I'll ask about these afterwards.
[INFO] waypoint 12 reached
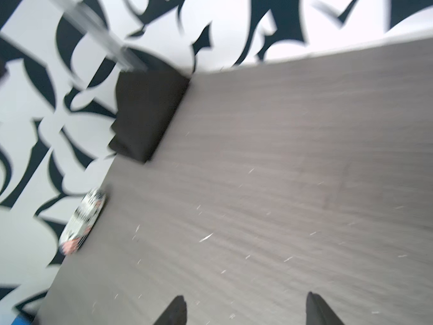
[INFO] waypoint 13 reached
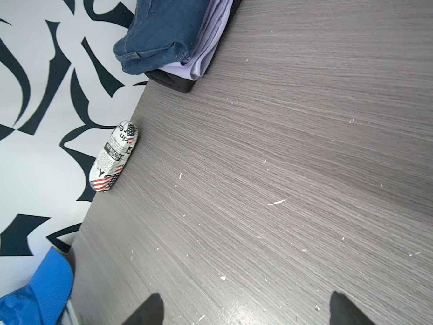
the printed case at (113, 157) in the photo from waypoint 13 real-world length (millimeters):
158
